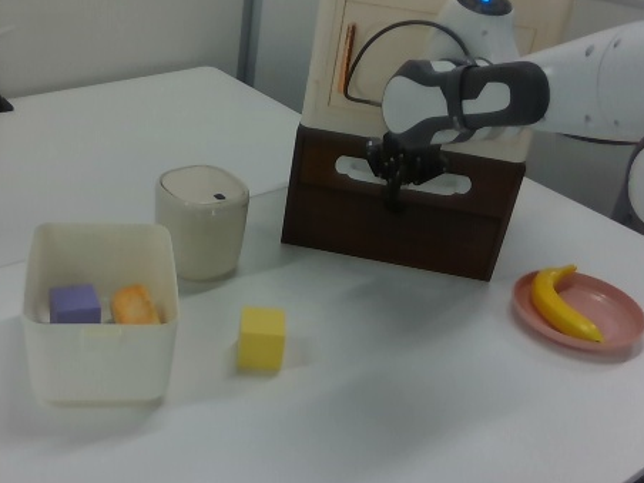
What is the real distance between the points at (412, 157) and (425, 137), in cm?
24.9
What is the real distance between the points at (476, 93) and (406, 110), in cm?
10.9
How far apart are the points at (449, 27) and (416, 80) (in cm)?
11.2
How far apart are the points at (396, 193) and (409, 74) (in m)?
0.336
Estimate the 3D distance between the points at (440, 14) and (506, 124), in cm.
24.2
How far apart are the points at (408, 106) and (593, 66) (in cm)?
23.0
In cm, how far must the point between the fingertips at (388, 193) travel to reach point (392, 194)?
1.2
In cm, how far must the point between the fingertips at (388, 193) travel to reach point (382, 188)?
2.0
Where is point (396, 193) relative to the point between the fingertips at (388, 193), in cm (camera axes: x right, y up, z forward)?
0.9, -0.2, -1.8
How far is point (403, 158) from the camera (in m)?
1.225
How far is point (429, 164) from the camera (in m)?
1.260
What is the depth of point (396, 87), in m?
0.989
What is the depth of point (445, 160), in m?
1.237
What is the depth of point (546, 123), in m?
0.833
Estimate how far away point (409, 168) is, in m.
1.243
